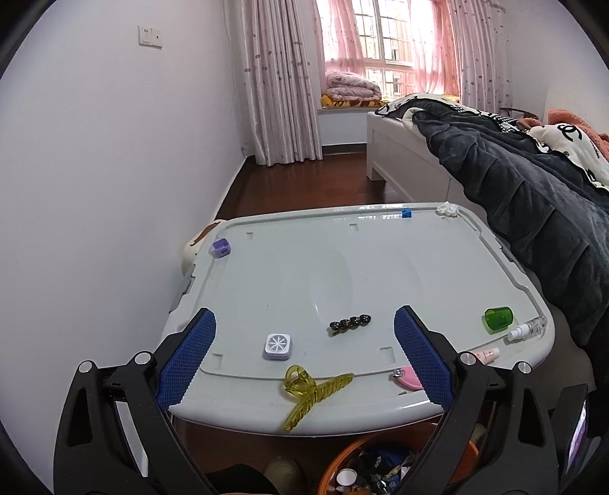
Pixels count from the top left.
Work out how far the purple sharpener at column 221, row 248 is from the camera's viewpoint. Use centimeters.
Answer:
roughly 44.1 cm
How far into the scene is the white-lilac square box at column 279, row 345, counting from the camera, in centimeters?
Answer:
roughly 27.0 cm
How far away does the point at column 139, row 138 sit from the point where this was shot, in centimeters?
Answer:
roughly 50.6 cm
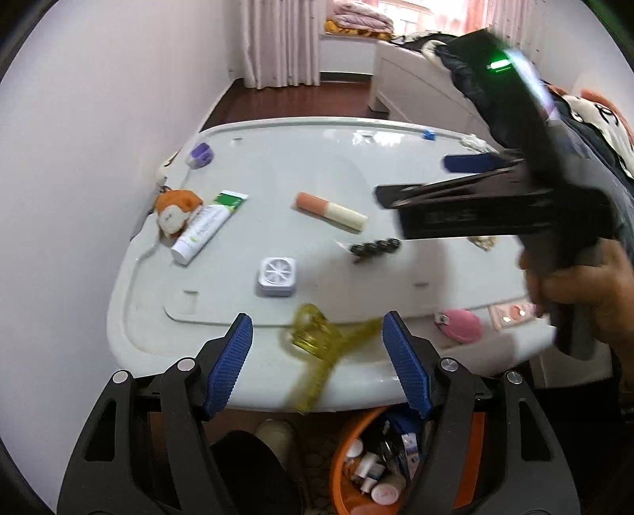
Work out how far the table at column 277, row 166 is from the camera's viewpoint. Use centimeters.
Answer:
roughly 31.9 cm
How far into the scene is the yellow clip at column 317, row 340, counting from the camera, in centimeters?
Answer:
roughly 16.9 cm
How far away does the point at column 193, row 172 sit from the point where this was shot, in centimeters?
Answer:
roughly 31.5 cm
